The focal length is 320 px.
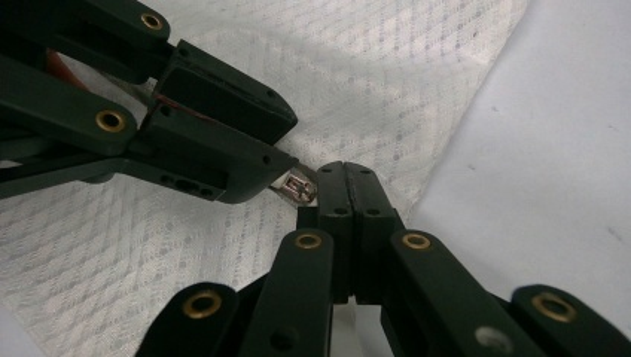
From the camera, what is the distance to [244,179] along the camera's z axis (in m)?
0.097

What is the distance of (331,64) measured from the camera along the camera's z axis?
12.8 centimetres

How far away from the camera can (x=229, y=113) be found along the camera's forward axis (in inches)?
4.06

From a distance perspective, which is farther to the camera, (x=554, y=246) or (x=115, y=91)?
(x=115, y=91)

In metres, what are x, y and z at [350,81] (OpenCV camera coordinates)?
(0.014, -0.037, 0.124)

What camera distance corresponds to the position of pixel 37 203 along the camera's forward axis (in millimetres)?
122

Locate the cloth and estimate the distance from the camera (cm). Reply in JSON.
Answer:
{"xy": [372, 89], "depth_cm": 12.2}

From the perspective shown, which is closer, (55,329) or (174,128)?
(174,128)

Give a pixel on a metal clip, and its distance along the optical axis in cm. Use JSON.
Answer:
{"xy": [302, 185], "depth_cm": 10.3}

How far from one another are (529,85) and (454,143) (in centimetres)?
4.0

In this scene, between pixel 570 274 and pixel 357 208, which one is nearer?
pixel 357 208

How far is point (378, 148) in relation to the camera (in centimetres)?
11.5

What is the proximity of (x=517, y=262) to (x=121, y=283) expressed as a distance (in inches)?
5.19

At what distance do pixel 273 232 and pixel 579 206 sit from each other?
0.103 m

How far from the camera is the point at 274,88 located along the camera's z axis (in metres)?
0.126

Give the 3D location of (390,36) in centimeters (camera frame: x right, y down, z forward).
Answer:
(3.1, -5.8, 13.1)

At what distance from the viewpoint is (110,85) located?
13.0cm

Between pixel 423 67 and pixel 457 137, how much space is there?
31mm

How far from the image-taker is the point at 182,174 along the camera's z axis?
86 millimetres
